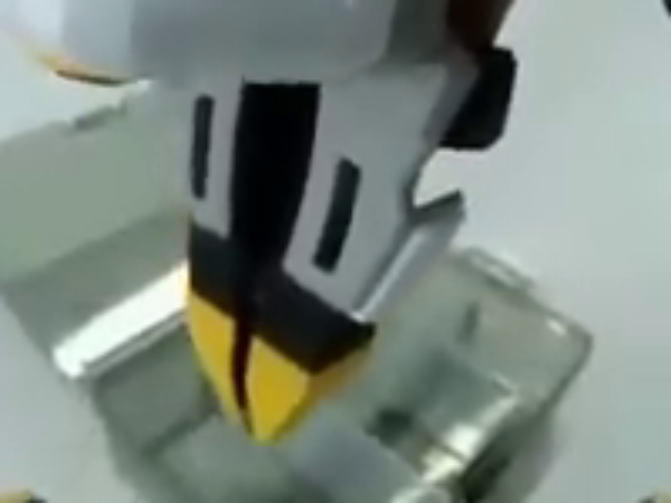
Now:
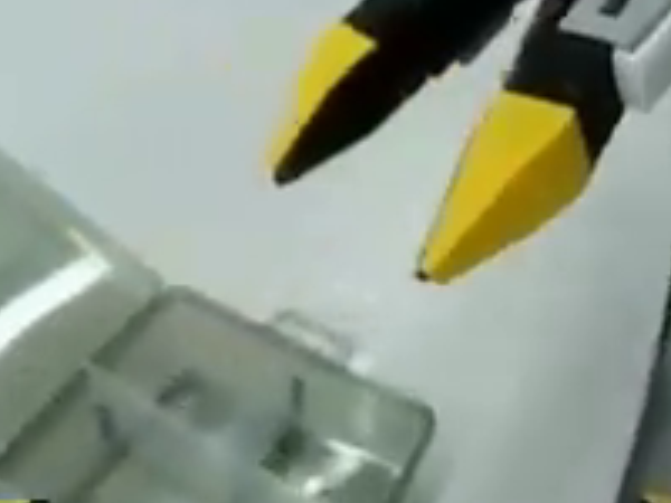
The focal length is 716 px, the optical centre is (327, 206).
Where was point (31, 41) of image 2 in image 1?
hidden
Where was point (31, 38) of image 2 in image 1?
hidden
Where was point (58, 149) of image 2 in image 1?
hidden
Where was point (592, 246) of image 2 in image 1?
out of view
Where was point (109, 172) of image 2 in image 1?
hidden
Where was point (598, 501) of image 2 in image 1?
out of view
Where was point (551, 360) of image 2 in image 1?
out of view
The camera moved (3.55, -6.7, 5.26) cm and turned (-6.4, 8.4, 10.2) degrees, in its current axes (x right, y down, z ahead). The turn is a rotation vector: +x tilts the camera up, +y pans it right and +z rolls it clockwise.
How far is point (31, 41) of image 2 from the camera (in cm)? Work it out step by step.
Same point in image 1: hidden, so can't triangulate
Depth ≈ 51.3 cm
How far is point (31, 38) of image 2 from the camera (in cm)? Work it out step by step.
Same point in image 1: hidden, so can't triangulate
Depth ≈ 51.7 cm
